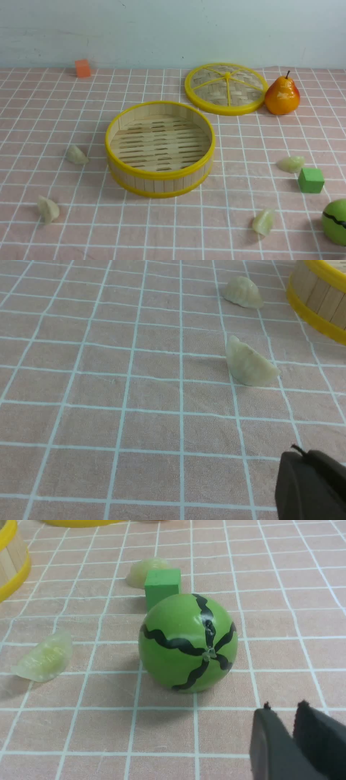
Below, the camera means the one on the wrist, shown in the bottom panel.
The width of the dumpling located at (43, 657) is three centimetres.
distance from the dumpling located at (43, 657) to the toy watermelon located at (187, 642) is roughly fourteen centimetres
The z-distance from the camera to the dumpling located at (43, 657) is thirty-one centimetres.
